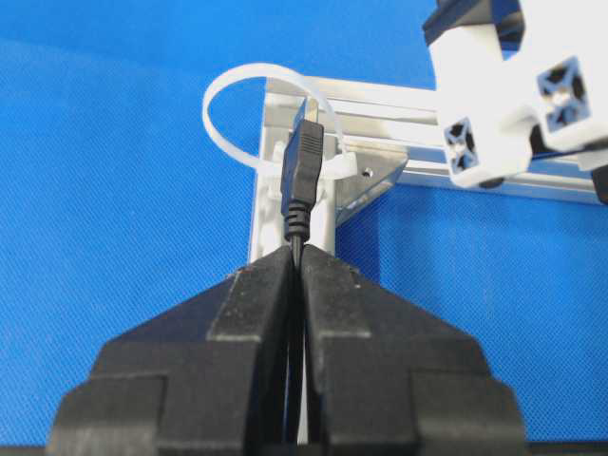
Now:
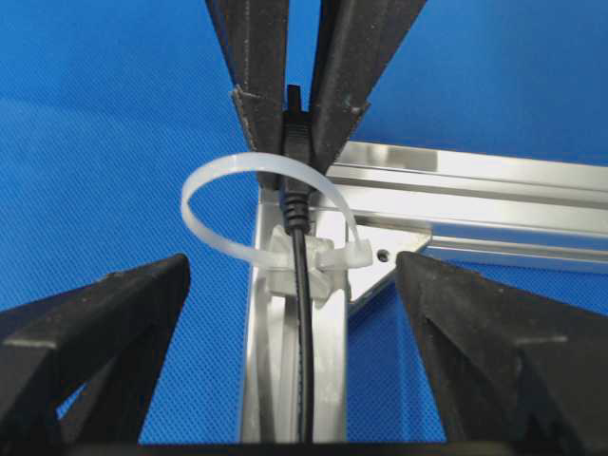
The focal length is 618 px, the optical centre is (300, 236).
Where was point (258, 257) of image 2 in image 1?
[263, 166]
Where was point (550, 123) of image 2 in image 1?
hidden
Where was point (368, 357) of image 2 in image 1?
[353, 260]
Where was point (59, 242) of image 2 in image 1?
[92, 163]
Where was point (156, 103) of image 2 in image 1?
[172, 51]
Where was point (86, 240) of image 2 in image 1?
[115, 162]
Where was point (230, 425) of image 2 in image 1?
hidden
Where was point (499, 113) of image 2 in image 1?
hidden
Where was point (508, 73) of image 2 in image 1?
hidden
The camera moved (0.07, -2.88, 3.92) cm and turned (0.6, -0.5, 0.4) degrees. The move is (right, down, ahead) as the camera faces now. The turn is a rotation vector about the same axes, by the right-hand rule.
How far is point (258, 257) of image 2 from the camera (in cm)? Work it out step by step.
In image 1: (263, 166)
Lens distortion: small
Corrected for the turn = (263, 166) rotated by (-0.6, 0.5, -0.4) degrees = (268, 173)
Disparity in y = 173 − 257 = -84 px
Pixels from centre = 173 − 236 = -63 px
Depth = (focal length × move down − pixels from centre × move ahead) ÷ disparity = (618 × (-2.88) − (-63) × 3.92) ÷ (-84) = (-1779.84 − (-246.96)) ÷ (-84) = -1532.88 ÷ (-84) = 18.2 cm
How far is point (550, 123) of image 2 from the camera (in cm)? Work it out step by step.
In image 1: hidden, so can't triangulate
Depth by eye ≈ 27.0 cm
